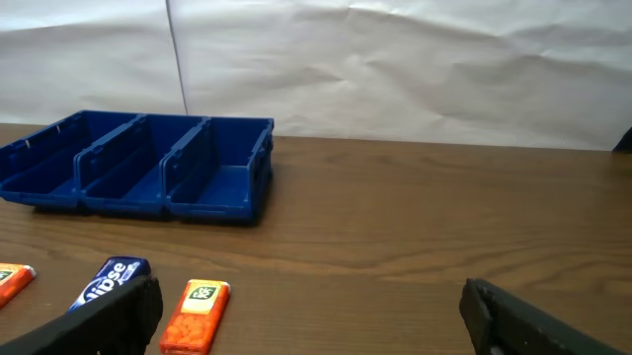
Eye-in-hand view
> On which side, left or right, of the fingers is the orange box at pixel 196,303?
That's left.
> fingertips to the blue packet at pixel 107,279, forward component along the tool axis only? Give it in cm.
The blue packet at pixel 107,279: 12.5 centimeters.
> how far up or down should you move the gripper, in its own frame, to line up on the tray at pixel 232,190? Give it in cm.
It's 15.1 centimeters down in the gripper's frame.
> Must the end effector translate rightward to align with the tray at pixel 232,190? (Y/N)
N
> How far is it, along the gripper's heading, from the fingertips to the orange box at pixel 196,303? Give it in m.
That'd be 0.113 meters.
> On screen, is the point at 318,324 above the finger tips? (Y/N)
N.
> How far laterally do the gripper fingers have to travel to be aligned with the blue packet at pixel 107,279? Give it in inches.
From here, 7.1 inches left.
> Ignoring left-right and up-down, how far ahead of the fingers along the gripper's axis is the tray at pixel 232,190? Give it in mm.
Around 313 millimeters forward.
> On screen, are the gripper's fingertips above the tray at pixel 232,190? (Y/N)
N.
